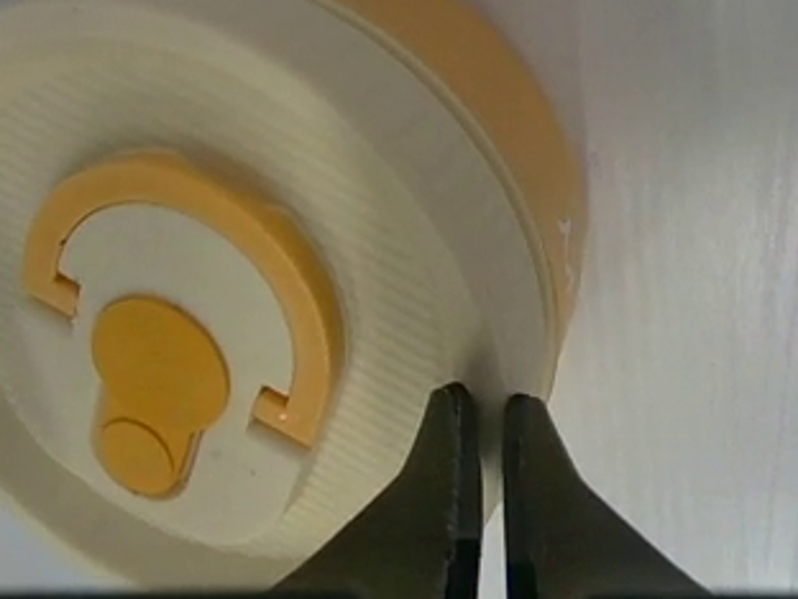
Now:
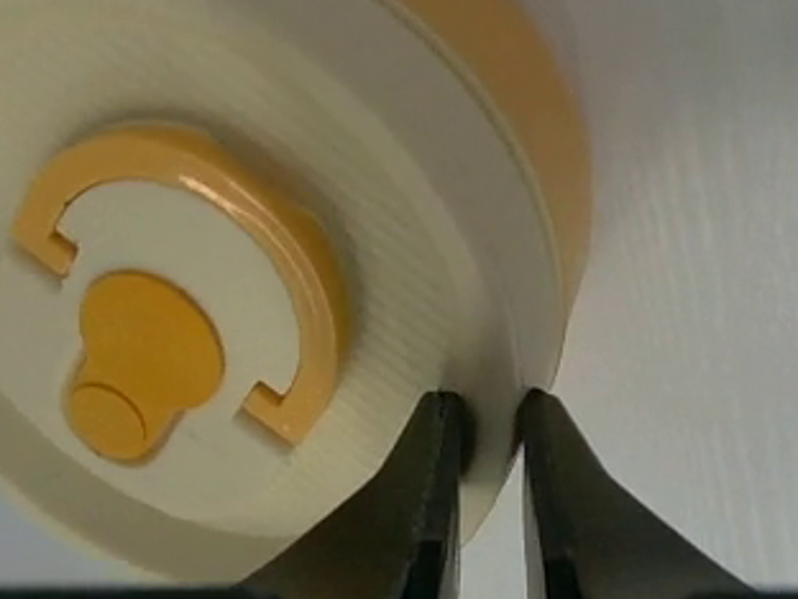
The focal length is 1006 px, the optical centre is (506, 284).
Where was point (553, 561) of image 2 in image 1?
on the gripper
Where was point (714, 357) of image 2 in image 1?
hidden
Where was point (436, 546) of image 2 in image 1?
on the gripper
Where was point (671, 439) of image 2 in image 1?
hidden
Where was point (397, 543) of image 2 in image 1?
on the gripper
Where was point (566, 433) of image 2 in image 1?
on the gripper
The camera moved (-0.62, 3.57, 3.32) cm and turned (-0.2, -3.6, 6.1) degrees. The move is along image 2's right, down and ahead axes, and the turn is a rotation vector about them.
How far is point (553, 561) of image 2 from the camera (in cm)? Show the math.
In image 1: it moves with the camera, so can't triangulate
Estimated depth ≈ 8.7 cm
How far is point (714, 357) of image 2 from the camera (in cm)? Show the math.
In image 1: hidden, so can't triangulate
Estimated depth ≈ 20.7 cm
